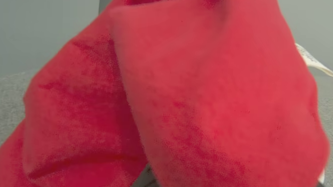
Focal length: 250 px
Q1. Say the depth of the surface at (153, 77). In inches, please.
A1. 3.3 inches

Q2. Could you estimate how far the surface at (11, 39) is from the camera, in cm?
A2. 49.9 centimetres

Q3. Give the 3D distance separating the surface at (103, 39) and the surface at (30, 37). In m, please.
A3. 0.450 metres

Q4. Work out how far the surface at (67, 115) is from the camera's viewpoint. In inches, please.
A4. 4.4 inches

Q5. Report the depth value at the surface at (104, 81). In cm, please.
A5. 11.2 centimetres

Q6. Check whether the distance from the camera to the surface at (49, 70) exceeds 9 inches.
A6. No

